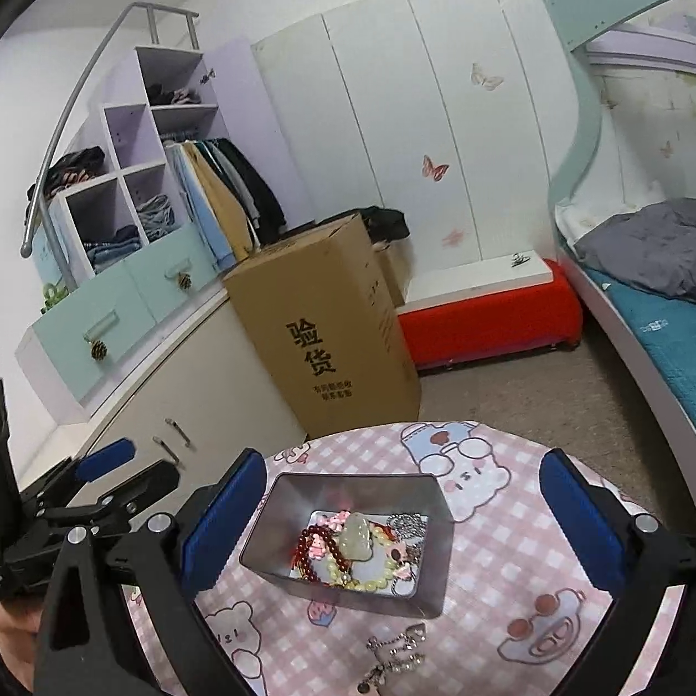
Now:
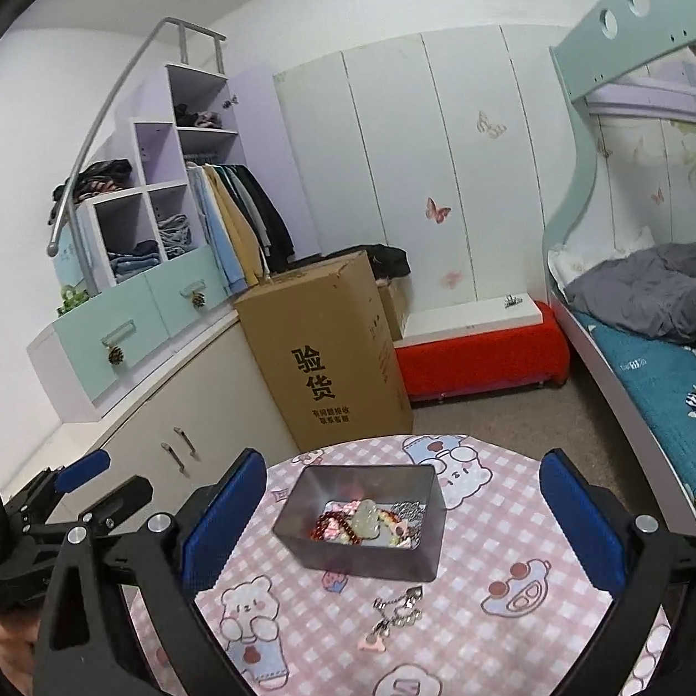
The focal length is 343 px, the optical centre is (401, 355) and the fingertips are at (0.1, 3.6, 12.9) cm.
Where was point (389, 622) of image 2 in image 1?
[385, 668]
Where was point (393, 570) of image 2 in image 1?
[389, 603]
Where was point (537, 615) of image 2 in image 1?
[566, 660]
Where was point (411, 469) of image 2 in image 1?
[405, 476]
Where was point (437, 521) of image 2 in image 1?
[442, 541]
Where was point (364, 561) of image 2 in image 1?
[354, 593]
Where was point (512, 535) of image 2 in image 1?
[537, 558]
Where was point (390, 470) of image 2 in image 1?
[382, 480]
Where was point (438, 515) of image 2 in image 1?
[444, 532]
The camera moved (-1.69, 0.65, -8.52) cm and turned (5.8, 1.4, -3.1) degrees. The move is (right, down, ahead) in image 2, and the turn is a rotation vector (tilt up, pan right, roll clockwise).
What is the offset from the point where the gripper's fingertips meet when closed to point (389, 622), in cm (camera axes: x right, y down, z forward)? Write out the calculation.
Same point in image 1: (385, 668)
Lens distortion: too large to triangulate
Depth ≈ 22.8 cm
Right of the camera ≈ -1.1 cm
Down from the camera ≈ 22.9 cm
Offset = (right, down, depth) - fingertips = (-1.1, 22.9, 22.8) - (0.1, 3.6, 12.9) = (-1.2, 19.3, 9.9) cm
Would the fingertips close on that exact spot? no
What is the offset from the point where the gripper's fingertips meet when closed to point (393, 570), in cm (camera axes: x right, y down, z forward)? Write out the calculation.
Same point in image 1: (389, 603)
Lens distortion: too large to triangulate
Depth ≈ 25.4 cm
Right of the camera ≈ -0.7 cm
Down from the camera ≈ 18.5 cm
Offset = (right, down, depth) - fingertips = (-0.7, 18.5, 25.4) - (0.1, 3.6, 12.9) = (-0.8, 14.9, 12.5) cm
Would the fingertips close on that exact spot? no
